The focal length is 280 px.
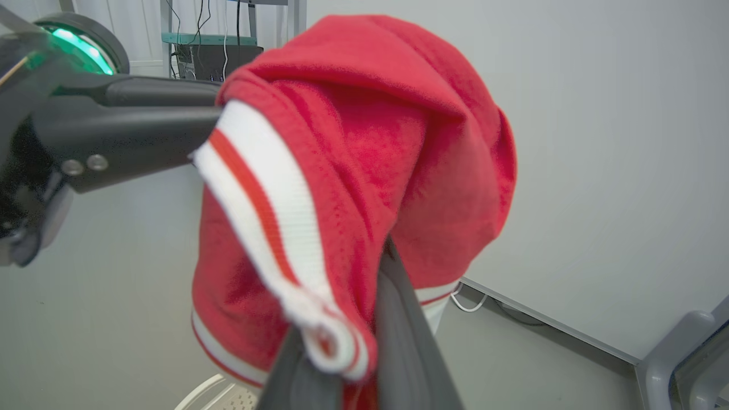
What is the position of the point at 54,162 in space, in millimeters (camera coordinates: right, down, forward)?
(-83, -11, 71)

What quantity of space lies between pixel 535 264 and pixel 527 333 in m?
0.20

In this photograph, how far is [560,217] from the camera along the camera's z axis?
20.99 inches

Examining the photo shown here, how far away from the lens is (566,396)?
0.55 meters

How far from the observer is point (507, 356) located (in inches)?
24.15

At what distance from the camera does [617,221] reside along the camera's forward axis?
482 mm

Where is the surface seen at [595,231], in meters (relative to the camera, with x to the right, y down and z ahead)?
(0.436, 0.052, 0.508)

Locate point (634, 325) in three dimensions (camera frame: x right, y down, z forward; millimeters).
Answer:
(541, 243, 526)

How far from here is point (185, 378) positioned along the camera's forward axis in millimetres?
505

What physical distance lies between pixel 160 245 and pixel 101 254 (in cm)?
14.6

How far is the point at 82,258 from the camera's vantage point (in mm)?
727

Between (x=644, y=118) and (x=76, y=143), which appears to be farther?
(x=644, y=118)

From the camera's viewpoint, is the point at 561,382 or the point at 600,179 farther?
the point at 561,382

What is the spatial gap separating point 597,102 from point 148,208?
1.25m

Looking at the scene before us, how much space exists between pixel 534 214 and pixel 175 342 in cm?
78.1

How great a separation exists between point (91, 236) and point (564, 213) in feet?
4.06

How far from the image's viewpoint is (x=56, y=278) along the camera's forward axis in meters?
0.66

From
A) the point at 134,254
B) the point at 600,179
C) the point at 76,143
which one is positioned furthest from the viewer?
the point at 134,254

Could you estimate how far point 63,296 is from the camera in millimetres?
620

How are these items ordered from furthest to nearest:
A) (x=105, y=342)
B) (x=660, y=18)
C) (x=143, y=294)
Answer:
(x=143, y=294)
(x=105, y=342)
(x=660, y=18)

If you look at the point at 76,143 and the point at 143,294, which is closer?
the point at 76,143

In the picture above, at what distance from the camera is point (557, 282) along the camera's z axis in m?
0.58

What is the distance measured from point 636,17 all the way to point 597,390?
0.70 meters
